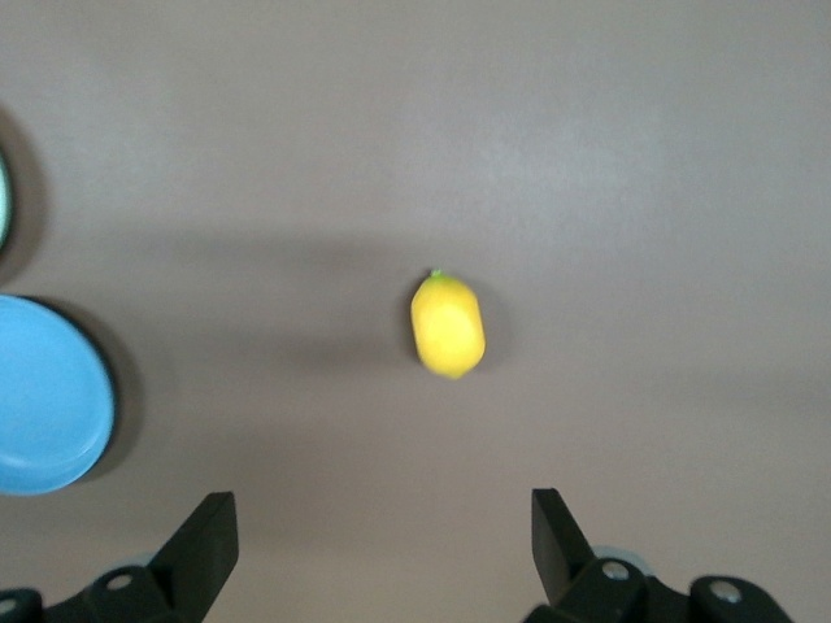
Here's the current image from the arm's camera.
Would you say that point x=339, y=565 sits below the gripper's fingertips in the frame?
Yes.

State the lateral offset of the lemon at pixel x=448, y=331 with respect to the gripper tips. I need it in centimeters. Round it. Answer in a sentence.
The sideways correction needed to align the end effector with the lemon at pixel x=448, y=331 is 4 centimeters right.

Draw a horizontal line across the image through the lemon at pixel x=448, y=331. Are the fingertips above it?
No.

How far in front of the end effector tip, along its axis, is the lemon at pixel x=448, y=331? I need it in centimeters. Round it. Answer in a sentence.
The gripper's remaining advance to be level with the lemon at pixel x=448, y=331 is 24 centimeters.

